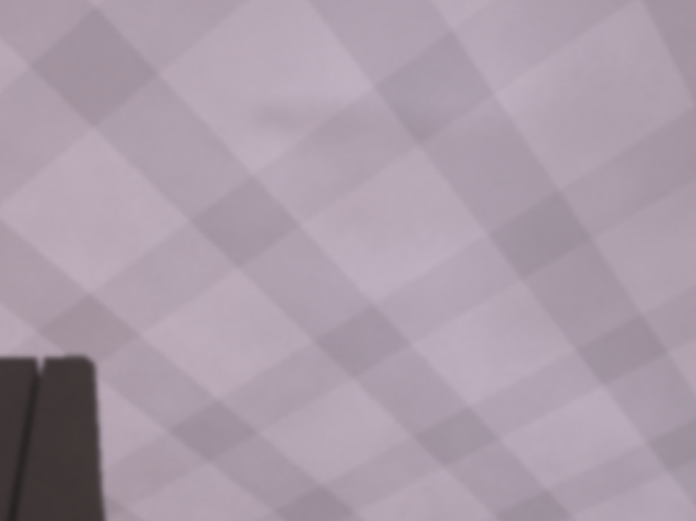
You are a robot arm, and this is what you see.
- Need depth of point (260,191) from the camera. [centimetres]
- 19.0 cm.
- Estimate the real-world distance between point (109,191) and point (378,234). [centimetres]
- 7.1 cm.
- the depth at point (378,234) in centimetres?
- 20.6 cm.
